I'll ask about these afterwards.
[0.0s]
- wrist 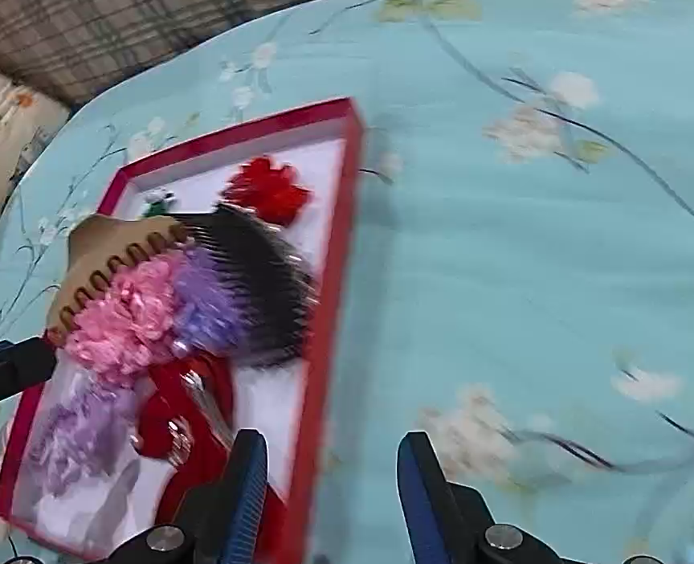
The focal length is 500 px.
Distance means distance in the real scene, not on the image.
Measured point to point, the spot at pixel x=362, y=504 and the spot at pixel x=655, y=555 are 121 millimetres apart.
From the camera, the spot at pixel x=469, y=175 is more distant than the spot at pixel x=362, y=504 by 79 millimetres.
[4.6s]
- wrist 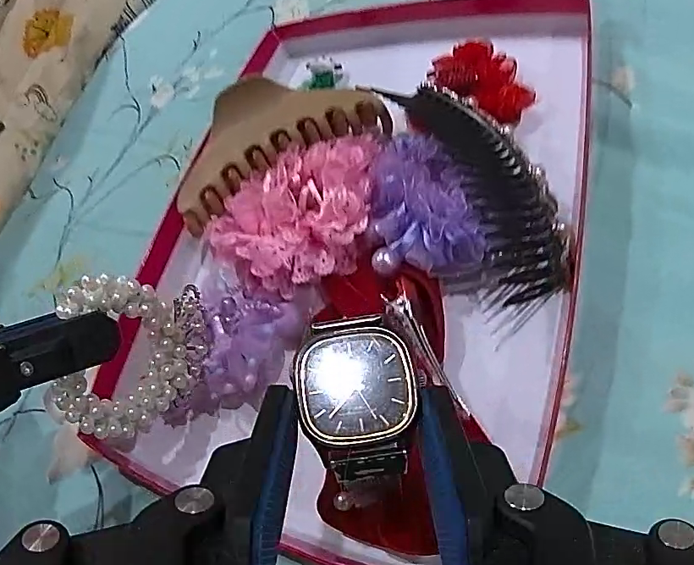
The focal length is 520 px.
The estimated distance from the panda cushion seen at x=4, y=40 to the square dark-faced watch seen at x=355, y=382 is 558 millimetres.
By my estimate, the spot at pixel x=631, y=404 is 166 millimetres from the camera.
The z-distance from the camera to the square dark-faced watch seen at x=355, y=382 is 117 millimetres.
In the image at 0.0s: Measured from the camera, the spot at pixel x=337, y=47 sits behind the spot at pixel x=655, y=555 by 207 millimetres.
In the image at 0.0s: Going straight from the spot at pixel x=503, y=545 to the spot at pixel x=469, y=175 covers 224 millimetres.
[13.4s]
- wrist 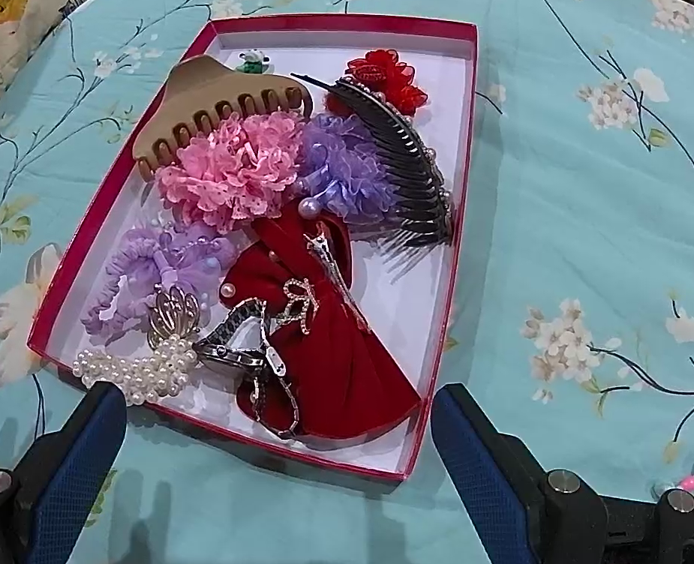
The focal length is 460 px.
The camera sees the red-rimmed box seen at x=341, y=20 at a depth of 301 millimetres.
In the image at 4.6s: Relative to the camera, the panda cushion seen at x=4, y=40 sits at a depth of 426 millimetres.
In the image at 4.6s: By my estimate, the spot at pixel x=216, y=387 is 226 millimetres from the camera.
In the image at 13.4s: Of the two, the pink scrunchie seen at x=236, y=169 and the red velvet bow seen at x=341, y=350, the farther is the pink scrunchie.
